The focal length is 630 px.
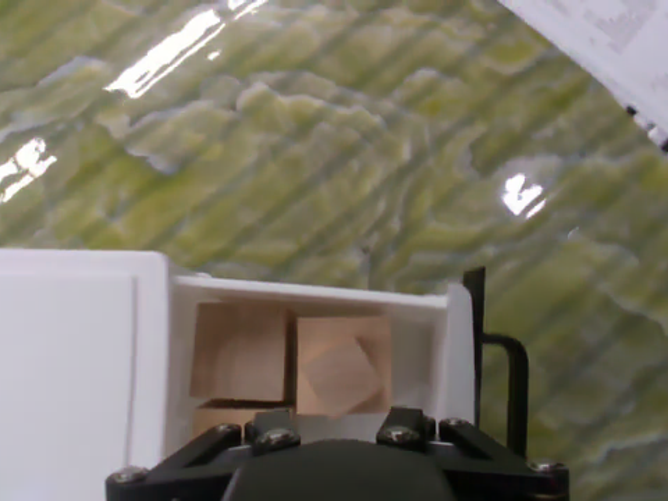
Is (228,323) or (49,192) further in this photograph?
(49,192)

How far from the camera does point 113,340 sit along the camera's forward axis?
289mm

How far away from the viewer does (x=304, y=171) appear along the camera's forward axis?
498 mm

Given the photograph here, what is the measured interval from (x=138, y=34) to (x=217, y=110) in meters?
0.092

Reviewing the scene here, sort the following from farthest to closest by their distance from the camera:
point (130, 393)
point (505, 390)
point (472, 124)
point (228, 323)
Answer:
point (472, 124), point (505, 390), point (228, 323), point (130, 393)

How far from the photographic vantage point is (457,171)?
0.498 metres

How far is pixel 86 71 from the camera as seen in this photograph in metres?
0.511

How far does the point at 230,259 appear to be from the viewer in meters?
0.488

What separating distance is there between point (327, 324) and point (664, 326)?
11.70 inches

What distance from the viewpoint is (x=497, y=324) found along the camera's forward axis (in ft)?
1.571

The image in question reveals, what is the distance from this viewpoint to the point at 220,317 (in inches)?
12.90

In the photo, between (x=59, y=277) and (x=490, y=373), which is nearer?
(x=59, y=277)

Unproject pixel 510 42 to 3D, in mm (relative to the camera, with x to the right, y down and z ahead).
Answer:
(145, -172, 515)

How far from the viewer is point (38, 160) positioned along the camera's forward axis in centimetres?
50.0

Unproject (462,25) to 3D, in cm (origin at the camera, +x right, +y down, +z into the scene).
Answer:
(10.7, -18.6, 51.8)

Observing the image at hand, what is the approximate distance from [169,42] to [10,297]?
0.294 meters

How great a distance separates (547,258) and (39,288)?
35.9cm

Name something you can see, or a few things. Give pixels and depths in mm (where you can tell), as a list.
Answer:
- tilted cube (340, 365): 320 mm
- drawer wall (459, 354)
